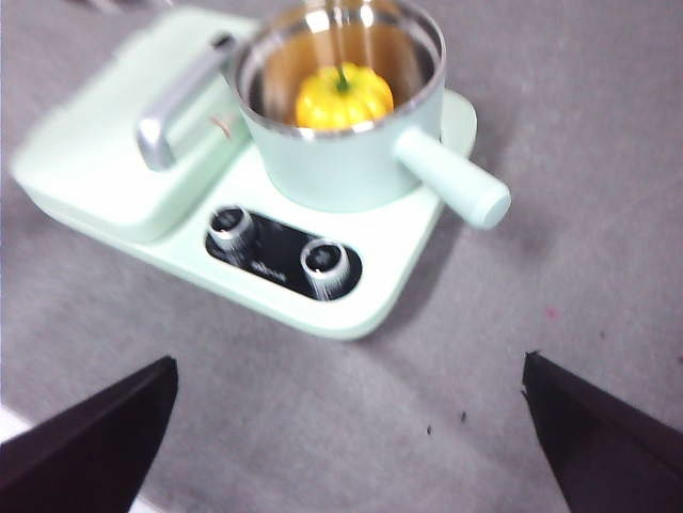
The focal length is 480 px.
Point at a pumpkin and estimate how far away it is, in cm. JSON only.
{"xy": [342, 96], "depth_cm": 36.9}
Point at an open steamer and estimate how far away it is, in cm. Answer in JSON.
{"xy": [342, 160], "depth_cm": 33.3}
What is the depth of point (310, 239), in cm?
36.9
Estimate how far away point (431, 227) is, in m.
0.383
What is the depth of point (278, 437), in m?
0.348
